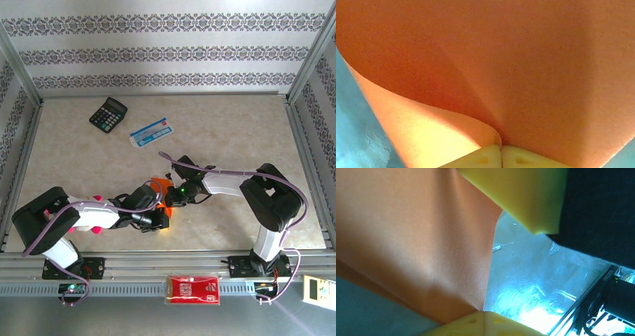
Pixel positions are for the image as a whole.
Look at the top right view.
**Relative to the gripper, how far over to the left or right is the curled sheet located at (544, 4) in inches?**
The lateral shift required before the jaws line up with the curled sheet located at (544, 4) is 0.4 inches to the right.

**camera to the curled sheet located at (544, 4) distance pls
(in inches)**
The range from the camera to the curled sheet located at (544, 4) is 2.7 inches.

